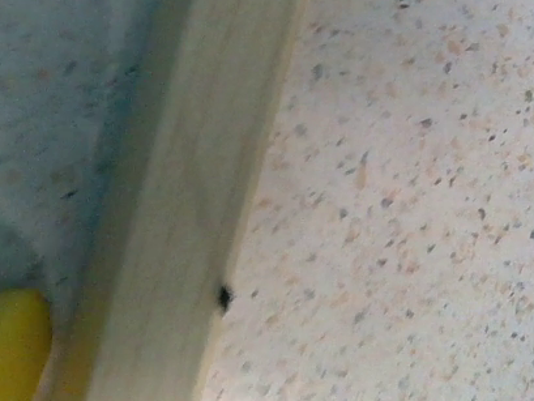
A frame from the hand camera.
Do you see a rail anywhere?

Yep.

